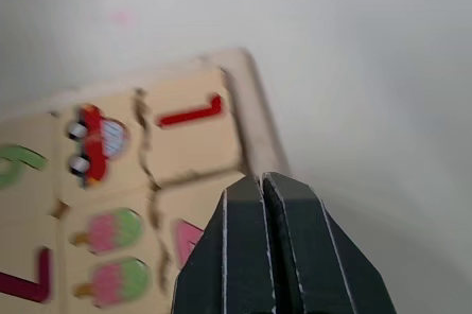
Distance, the pale-wood puzzle board at (42, 228) to the small wooden tile at (12, 159)? [meters] No need to be exact. Number only. Answer: 0.03
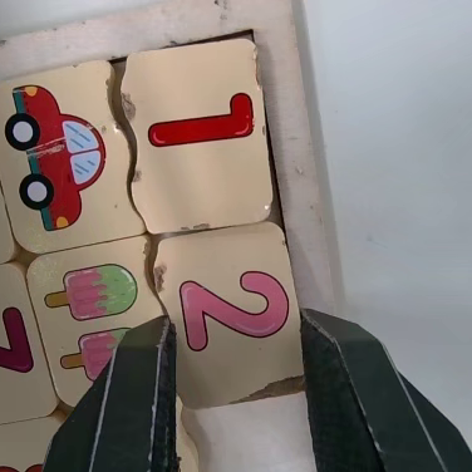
Distance, the square tile at (230, 276) to the small wooden tile at (193, 106)? [meters] No need to be exact. Number only. Answer: 0.04
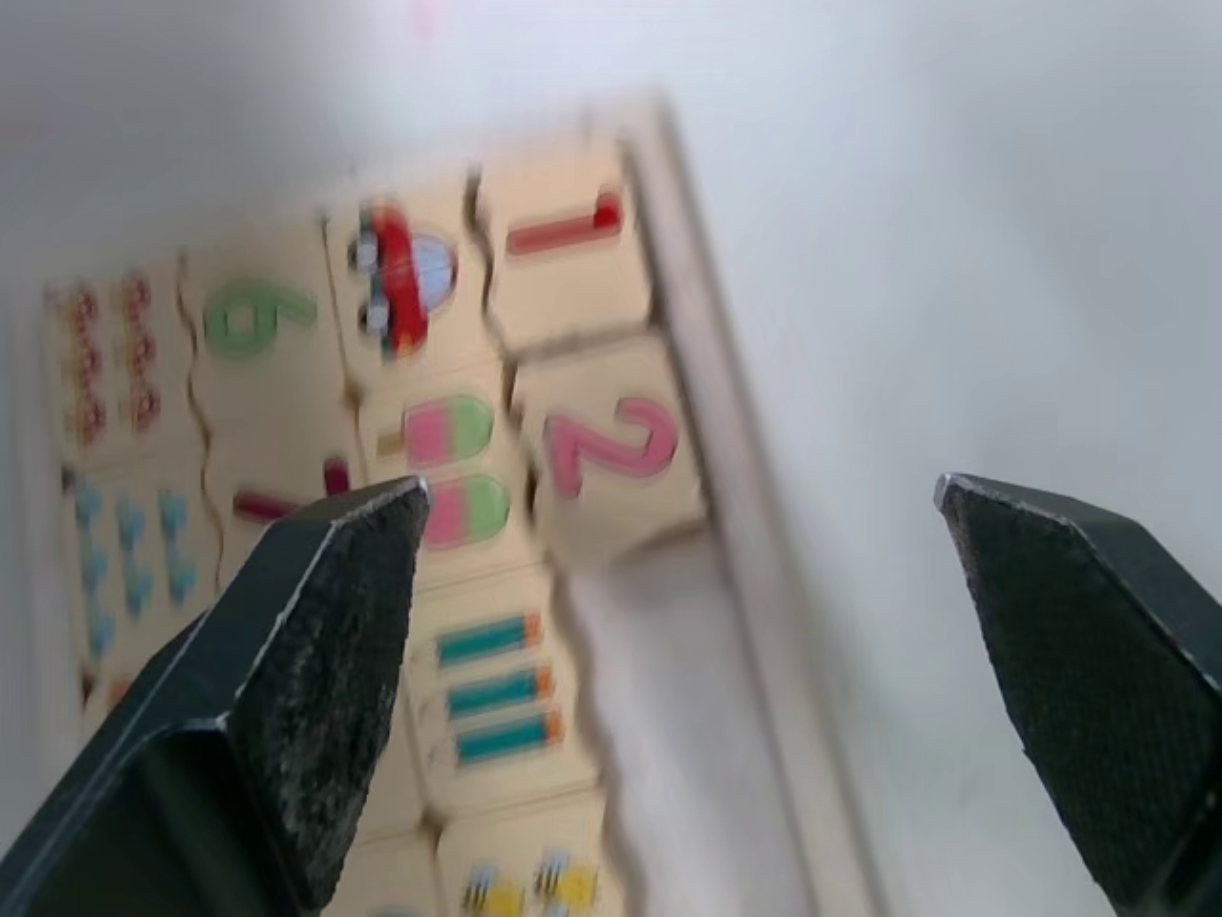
Distance, the puzzle board at (464, 329) to the small wooden tile at (604, 428)? [meters] No need to be exact. Number only. Answer: 0.03
